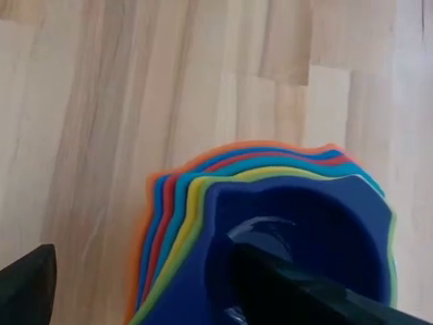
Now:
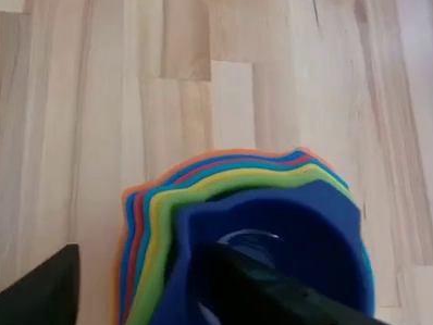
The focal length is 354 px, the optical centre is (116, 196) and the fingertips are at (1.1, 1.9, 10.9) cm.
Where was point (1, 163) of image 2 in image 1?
[98, 142]
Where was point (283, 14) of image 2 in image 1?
[388, 26]
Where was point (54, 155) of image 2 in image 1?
[151, 141]
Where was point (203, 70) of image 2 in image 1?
[302, 73]
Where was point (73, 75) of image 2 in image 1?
[174, 62]
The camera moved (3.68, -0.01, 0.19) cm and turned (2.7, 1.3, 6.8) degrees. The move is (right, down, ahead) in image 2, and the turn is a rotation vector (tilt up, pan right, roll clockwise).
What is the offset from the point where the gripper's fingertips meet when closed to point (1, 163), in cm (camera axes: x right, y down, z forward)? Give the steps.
Match in image 1: (98, 142)
Lens distortion: small
With the camera's turn undone = (98, 142) rotated by (-2.7, -1.3, -6.8) degrees = (85, 162)
Shift in x = 85 - 1 = 84 px
Pixels from centre = 85 - 116 = -31 px
Depth = (focal length * move right - pixels from centre * move ahead) / shift = (354 * 3.68 - (-31) * 0.19) / 84 = (1302.72 - (-5.89)) / 84 = 1308.61 / 84 = 15.6 cm
Right of the camera = (x - centre x) * depth / focal length = (1 - 116) * 15.6 / 354 = -5.1 cm
Down from the camera = (y - centre y) * depth / focal length = (163 - 196) * 15.6 / 354 = -1.5 cm
Offset = (right, down, depth) - fingertips = (-5.1, -1.5, 15.6) - (1.1, 1.9, 10.9) = (-6.2, -3.4, 4.7) cm
Between the fingers? no
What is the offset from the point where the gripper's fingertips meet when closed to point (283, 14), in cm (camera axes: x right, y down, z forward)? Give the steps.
Match in image 1: (388, 26)
Lens distortion: small
With the camera's turn undone = (388, 26) rotated by (-2.7, -1.3, -6.8) degrees = (349, 20)
Shift in x = 349 - 283 = 66 px
Pixels from centre = 349 - 116 = 233 px
Depth = (focal length * move right - pixels from centre * move ahead) / shift = (354 * 3.68 - 233 * 0.19) / 66 = (1302.72 - 44.27) / 66 = 1258.45 / 66 = 19.1 cm
Right of the camera: about 9.1 cm
Down from the camera: about -10.0 cm
Offset = (right, down, depth) - fingertips = (9.1, -10.0, 19.1) - (1.1, 1.9, 10.9) = (8.0, -11.9, 8.2) cm
Between the fingers? no
